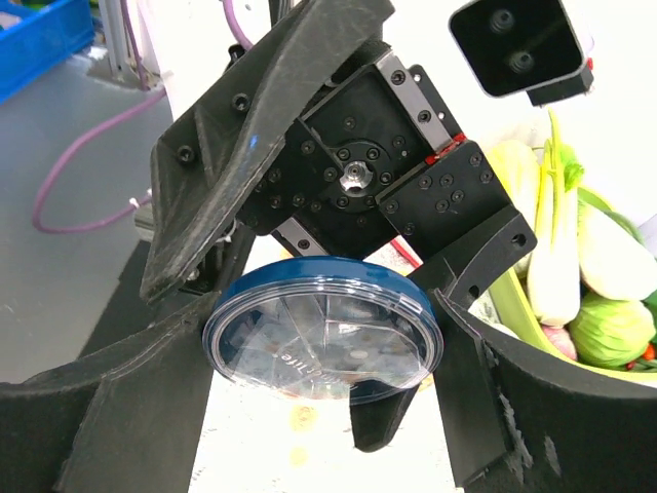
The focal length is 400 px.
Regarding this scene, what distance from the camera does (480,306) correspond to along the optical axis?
59.2cm

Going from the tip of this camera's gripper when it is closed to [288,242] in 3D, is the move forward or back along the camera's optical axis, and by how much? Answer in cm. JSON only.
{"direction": "forward", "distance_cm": 4.8}

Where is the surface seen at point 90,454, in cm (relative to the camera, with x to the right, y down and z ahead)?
(-4.0, 3.4, 6.6)

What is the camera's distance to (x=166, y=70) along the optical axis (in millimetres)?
392

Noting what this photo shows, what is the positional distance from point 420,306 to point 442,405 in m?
0.04

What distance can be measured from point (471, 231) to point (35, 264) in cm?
49.5

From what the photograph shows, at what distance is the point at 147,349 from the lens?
92mm

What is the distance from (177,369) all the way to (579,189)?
781mm

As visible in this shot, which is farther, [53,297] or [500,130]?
[500,130]

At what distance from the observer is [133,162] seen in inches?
23.26

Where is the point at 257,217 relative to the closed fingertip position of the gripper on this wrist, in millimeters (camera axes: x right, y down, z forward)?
(-30, -34, 29)

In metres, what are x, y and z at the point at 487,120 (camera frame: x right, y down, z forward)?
(0.272, -0.224, 0.689)

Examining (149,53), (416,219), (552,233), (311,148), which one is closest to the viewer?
(311,148)

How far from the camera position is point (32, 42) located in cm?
60.5

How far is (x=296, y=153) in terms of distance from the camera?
165 mm

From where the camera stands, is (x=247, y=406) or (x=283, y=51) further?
(x=247, y=406)

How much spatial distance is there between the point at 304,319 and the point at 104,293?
0.44 m

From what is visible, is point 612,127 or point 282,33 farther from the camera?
point 612,127

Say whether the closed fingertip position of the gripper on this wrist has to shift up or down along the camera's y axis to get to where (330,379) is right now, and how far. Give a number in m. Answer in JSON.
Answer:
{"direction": "down", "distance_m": 0.022}

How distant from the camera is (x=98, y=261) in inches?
19.15

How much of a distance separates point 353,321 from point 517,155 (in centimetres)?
56.9

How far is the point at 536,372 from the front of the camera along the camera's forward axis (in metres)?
0.08

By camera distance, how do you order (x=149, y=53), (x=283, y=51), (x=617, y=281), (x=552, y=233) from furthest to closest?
1. (x=149, y=53)
2. (x=552, y=233)
3. (x=617, y=281)
4. (x=283, y=51)

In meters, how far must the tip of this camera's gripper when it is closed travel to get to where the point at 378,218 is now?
0.06

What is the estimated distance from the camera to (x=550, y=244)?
0.52 meters

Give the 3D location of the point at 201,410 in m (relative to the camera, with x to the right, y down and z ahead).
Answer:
(-0.039, 0.049, 0.124)

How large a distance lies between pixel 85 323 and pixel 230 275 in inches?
6.65
